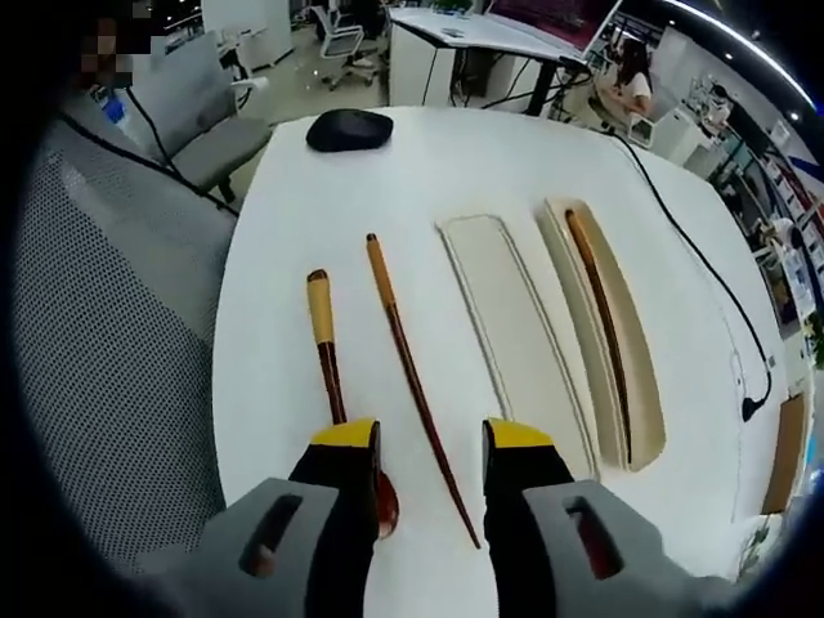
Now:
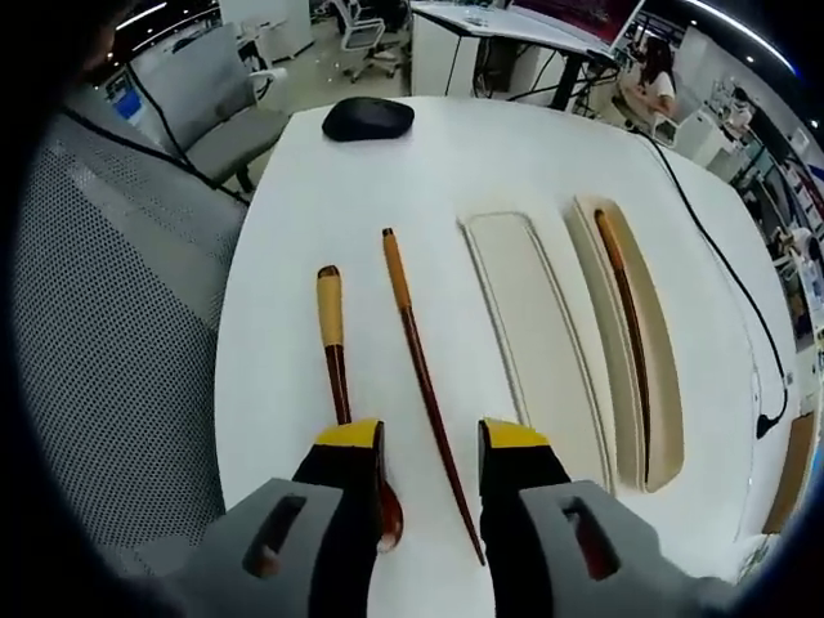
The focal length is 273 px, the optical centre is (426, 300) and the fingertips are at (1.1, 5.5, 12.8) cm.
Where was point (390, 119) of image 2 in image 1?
[370, 129]
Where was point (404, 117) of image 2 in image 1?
[384, 128]
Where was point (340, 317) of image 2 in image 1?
[330, 316]
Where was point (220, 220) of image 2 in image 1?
[210, 230]
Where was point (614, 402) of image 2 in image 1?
[592, 391]
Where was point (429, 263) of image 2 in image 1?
[410, 264]
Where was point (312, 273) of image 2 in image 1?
[301, 277]
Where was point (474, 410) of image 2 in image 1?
[459, 401]
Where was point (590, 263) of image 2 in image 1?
[562, 261]
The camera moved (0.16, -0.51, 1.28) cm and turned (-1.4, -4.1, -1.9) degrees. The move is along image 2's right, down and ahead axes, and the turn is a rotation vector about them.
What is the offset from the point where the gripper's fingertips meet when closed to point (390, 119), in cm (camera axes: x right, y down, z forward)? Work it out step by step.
Same point in image 1: (370, 129)
Lens distortion: too large to triangulate
Estimated depth ≈ 22.9 cm
Right of the camera ≈ -3.6 cm
Down from the camera ≈ -18.3 cm
From the fingertips = (right, down, depth) - fingertips = (-3.6, -18.3, 22.9) - (1.1, 5.5, 12.8) = (-4.7, -23.8, 10.1) cm
If I closed now, would that point be between the fingertips? no
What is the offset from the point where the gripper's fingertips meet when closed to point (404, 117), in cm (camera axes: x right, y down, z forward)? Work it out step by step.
Same point in image 1: (384, 128)
Lens distortion: too large to triangulate
Estimated depth ≈ 23.4 cm
Right of the camera ≈ -2.2 cm
Down from the camera ≈ -18.8 cm
From the fingertips = (right, down, depth) - fingertips = (-2.2, -18.8, 23.4) - (1.1, 5.5, 12.8) = (-3.3, -24.3, 10.6) cm
If I closed now, would that point be between the fingertips? no
